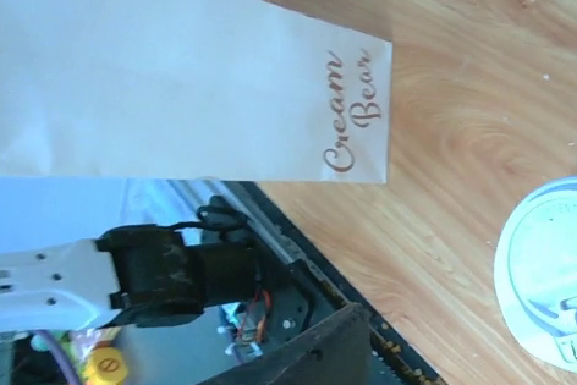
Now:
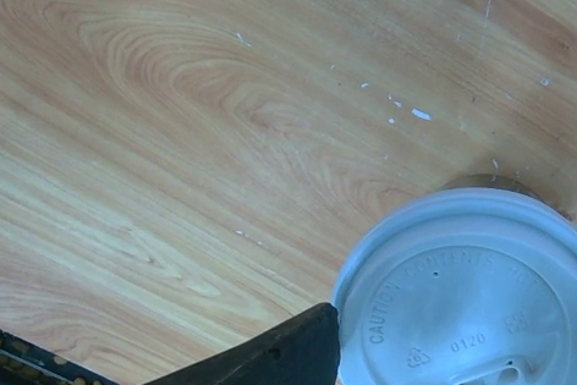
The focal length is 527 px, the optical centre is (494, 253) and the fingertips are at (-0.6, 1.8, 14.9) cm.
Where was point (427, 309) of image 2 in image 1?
[546, 244]
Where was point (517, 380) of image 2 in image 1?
out of view
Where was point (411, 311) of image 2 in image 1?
[536, 244]
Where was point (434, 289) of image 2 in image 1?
[547, 228]
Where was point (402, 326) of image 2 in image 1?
[531, 255]
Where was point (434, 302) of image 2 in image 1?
[546, 237]
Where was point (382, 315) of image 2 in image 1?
[519, 245]
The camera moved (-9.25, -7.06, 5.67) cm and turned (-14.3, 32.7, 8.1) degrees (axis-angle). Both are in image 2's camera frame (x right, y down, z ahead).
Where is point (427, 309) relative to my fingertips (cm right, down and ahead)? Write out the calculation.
In image 1: (546, 244)
Lens distortion: small
Without the rotation = (546, 244) rotated by (14.3, -32.7, -8.1) degrees = (206, 112)
Disparity in x = 206 − 427 = -221 px
Pixels from centre = 206 − 494 = -288 px
Depth = (focal length × move right − pixels from centre × move ahead) ÷ disparity = (527 × (-9.25) − (-288) × 5.67) ÷ (-221) = (-4874.75 − (-1632.96)) ÷ (-221) = -3241.79 ÷ (-221) = 14.7 cm
Right of the camera = (x − centre x) × depth ÷ focal length = (427 − 494) × 14.7 ÷ 527 = -1.9 cm
Down from the camera = (y − centre y) × depth ÷ focal length = (309 − 253) × 14.7 ÷ 527 = 1.6 cm
Offset = (right, down, depth) − fingertips = (-1.9, 1.6, 14.7) − (-0.6, 1.8, 14.9) = (-1.3, -0.2, -0.2) cm
Between the fingers? yes
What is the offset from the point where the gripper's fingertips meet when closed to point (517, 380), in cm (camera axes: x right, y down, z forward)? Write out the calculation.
In image 1: out of view, so can't triangulate
Depth ≈ 15.1 cm
Right of the camera = (x − centre x) × depth ÷ focal length = (517 − 494) × 15.1 ÷ 527 = 0.7 cm
Down from the camera = (y − centre y) × depth ÷ focal length = (380 − 253) × 15.1 ÷ 527 = 3.6 cm
Offset = (right, down, depth) − fingertips = (0.7, 3.6, 15.1) − (-0.6, 1.8, 14.9) = (1.3, 1.8, 0.2) cm
Between the fingers? maybe
